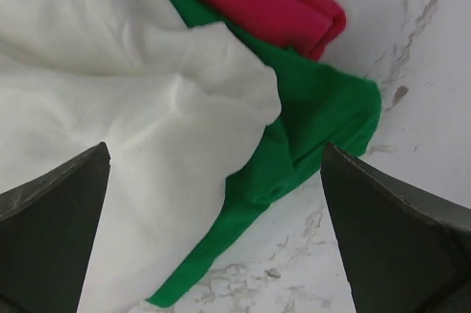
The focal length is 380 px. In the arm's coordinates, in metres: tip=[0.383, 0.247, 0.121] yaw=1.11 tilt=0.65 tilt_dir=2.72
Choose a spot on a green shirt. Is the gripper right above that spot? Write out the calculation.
Green shirt: pixel (316, 110)
Spot straight below the gripper: (215, 128)
Offset right in the picture ~ 0.055 m
Offset up in the picture ~ 0.003 m
Picture right, in the arm's axes = (cos(yaw), sin(yaw)) = (cos(1.11), sin(1.11)) = (0.445, 0.896)
Picture up, in the arm's axes = (-sin(yaw), cos(yaw)) = (-0.896, 0.445)
Move = offset right * picture right + offset up * picture up = 0.055 * (0.445, 0.896) + 0.003 * (-0.896, 0.445) = (0.022, 0.051) m
Target = tip + move = (0.383, 0.247) + (0.022, 0.051) = (0.405, 0.298) m
Length of the move = sqrt(0.022**2 + 0.051**2) = 0.056 m
Lined up (within 0.02 m)? 0.056 >= 0.02, so no
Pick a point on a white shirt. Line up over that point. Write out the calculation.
White shirt: pixel (57, 62)
Spot straight below the gripper: (215, 128)
Offset right in the picture ~ -0.071 m
Offset up in the picture ~ 0.034 m
Picture right, in the arm's axes = (cos(yaw), sin(yaw)) = (cos(1.11), sin(1.11)) = (0.445, 0.896)
Picture up, in the arm's axes = (-sin(yaw), cos(yaw)) = (-0.896, 0.445)
Move = offset right * picture right + offset up * picture up = -0.071 * (0.445, 0.896) + 0.034 * (-0.896, 0.445) = (-0.062, -0.048) m
Target = tip + move = (0.383, 0.247) + (-0.062, -0.048) = (0.321, 0.199) m
Length of the move = sqrt((-0.062)**2 + (-0.048)**2) = 0.078 m
Lined up before moving (within 0.02 m)? 0.078 >= 0.02, so no
